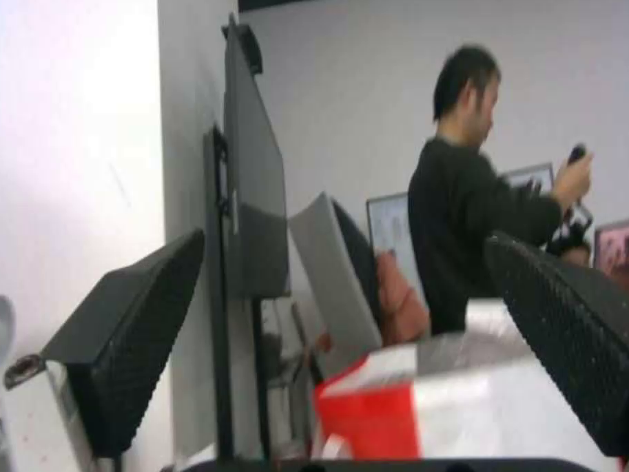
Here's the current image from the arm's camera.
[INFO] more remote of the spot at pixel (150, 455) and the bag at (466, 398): The spot at pixel (150, 455)
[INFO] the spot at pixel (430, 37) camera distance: 3.5m
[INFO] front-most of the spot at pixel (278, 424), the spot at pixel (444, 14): The spot at pixel (278, 424)
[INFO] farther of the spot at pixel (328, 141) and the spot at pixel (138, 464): The spot at pixel (328, 141)
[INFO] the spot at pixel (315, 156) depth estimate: 3.5m
